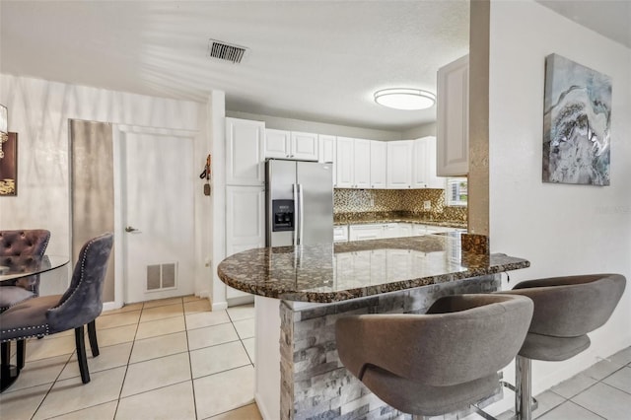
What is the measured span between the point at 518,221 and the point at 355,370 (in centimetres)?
138

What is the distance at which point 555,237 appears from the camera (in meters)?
1.92

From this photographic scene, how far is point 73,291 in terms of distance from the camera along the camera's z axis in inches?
77.4

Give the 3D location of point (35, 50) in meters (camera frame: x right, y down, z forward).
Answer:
(-2.29, -1.30, 2.40)

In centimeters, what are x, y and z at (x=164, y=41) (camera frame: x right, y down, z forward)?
(-118, -131, 229)

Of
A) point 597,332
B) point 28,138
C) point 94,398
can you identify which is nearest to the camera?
point 94,398

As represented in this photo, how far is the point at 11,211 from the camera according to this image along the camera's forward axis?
2.92 meters

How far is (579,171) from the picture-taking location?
1973 mm

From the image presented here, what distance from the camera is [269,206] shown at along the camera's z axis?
142 inches

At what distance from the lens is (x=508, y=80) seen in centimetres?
167

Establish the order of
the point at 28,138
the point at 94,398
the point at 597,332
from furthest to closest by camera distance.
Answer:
the point at 28,138
the point at 597,332
the point at 94,398

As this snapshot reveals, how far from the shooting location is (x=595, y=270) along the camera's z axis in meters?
2.18

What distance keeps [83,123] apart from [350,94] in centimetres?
298

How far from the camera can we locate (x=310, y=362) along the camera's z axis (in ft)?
4.01

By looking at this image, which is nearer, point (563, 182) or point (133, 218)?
point (563, 182)

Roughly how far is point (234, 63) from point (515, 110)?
2254 mm

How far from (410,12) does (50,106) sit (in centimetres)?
355

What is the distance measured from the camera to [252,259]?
1372 mm

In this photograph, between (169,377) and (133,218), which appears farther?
(133,218)

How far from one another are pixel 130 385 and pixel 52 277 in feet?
6.21

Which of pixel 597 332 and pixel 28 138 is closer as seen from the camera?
pixel 597 332

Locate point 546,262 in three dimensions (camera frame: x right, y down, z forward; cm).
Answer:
(148, 34, 189)

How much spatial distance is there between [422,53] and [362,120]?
220 centimetres
